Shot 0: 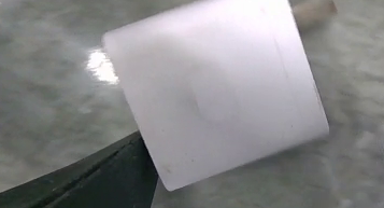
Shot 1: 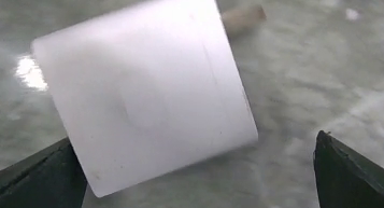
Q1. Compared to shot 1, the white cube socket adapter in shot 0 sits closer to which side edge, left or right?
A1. Right.

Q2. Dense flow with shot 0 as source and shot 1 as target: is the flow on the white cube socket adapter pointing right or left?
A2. Left.

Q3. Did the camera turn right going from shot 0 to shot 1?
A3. Yes.

